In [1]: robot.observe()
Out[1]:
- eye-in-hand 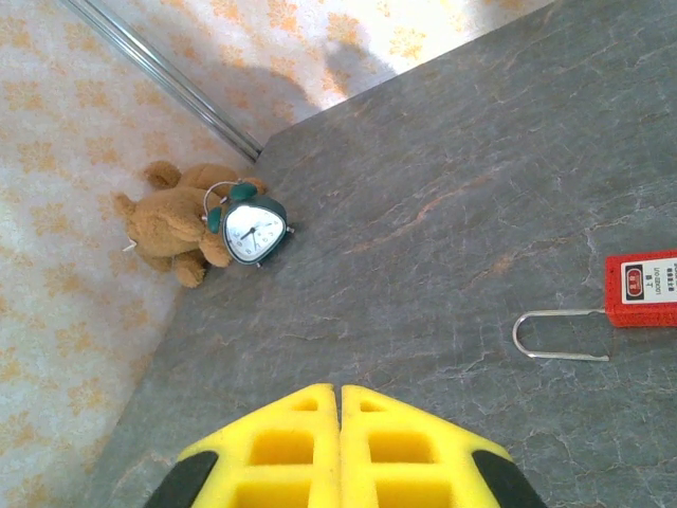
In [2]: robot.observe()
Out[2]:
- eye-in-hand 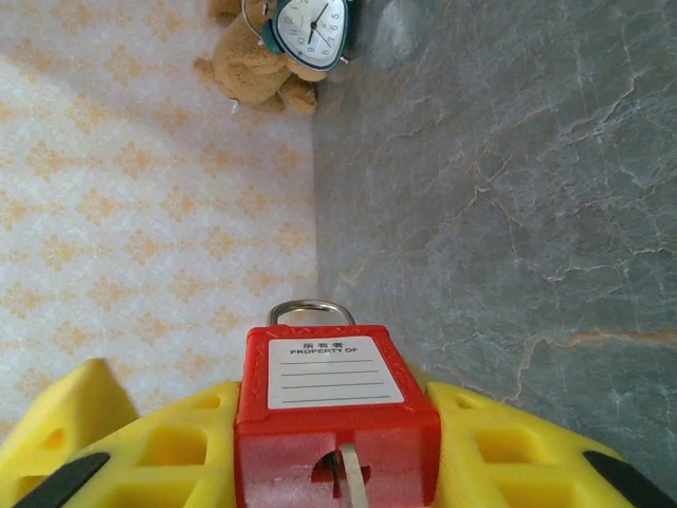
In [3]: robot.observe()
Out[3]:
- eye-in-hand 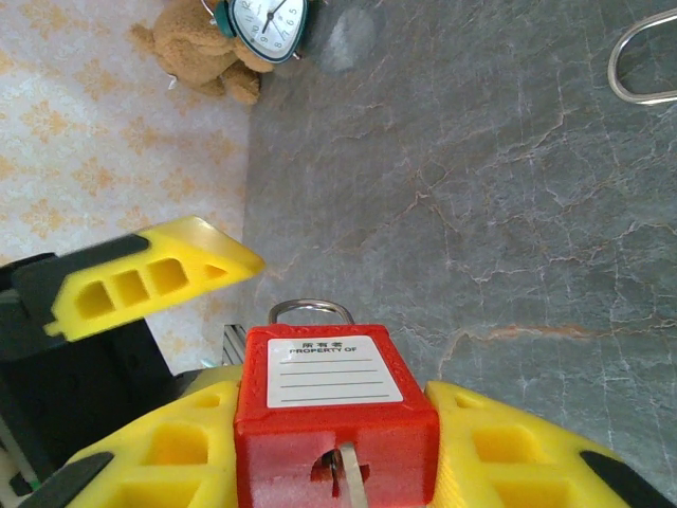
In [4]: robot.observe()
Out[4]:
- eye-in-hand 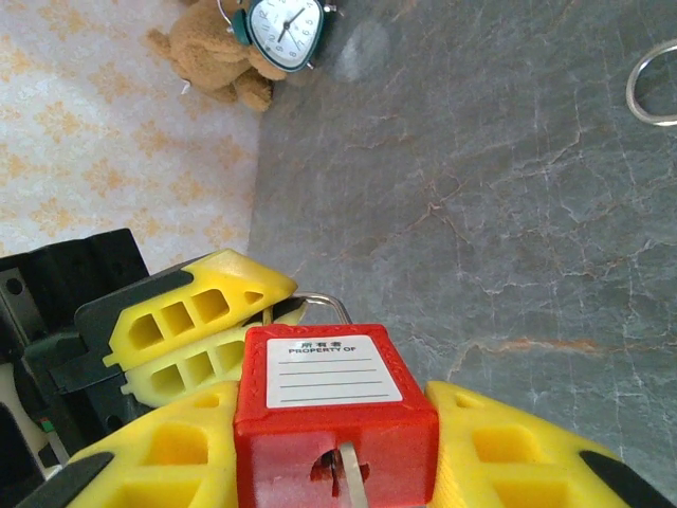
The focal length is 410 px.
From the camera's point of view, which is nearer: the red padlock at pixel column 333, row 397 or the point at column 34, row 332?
the red padlock at pixel column 333, row 397
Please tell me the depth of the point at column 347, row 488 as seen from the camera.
68 mm
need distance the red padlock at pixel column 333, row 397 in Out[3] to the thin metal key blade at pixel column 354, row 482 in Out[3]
16 mm
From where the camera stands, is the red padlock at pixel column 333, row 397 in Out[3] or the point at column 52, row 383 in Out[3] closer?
the red padlock at pixel column 333, row 397 in Out[3]
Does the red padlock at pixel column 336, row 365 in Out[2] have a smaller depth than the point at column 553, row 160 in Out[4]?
yes
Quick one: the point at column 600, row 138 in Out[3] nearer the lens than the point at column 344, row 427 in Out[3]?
no
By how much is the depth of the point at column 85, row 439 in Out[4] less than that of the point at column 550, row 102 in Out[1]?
236 mm
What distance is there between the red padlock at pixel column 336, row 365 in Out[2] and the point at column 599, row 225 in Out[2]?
141 mm
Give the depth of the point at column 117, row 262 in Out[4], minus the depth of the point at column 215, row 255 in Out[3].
50 mm
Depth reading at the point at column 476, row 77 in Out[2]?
244 mm
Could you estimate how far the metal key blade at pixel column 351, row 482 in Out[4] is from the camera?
66 mm
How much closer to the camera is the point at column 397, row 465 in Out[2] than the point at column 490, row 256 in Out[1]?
255 mm
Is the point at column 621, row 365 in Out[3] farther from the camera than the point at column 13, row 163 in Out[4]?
no
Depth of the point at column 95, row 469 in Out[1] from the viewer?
568 mm
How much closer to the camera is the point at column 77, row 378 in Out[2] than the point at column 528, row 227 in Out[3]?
93 mm
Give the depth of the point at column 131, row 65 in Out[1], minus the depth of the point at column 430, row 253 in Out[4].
455 mm
